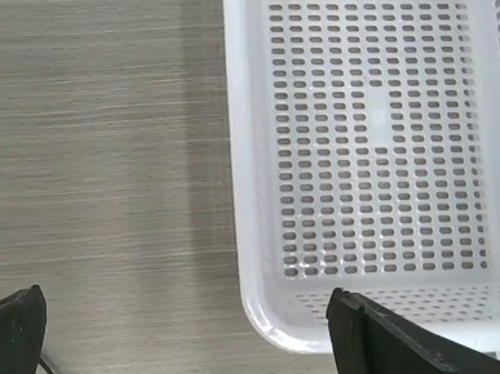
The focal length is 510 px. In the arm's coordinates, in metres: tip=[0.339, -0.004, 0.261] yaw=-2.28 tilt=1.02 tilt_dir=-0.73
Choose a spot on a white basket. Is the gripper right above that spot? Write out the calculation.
White basket: at (417, 74)
Going straight down, the gripper lands at: (183, 309)
Offset right in the picture: about 0.195 m
Offset up in the picture: about 0.195 m
Picture right, in the arm's axes = (cos(yaw), sin(yaw)) = (cos(-2.28), sin(-2.28)) = (-0.651, -0.759)
Picture up, in the arm's axes = (-sin(yaw), cos(yaw)) = (0.759, -0.651)
Move = offset right * picture right + offset up * picture up = 0.195 * (-0.651, -0.759) + 0.195 * (0.759, -0.651) = (0.021, -0.275) m
Goal = tip + move = (0.339, -0.004) + (0.021, -0.275) = (0.360, -0.279) m
Distance to move = sqrt(0.021^2 + (-0.275)^2) = 0.276 m
Lined up (within 0.02 m)? 0.276 >= 0.02, so no
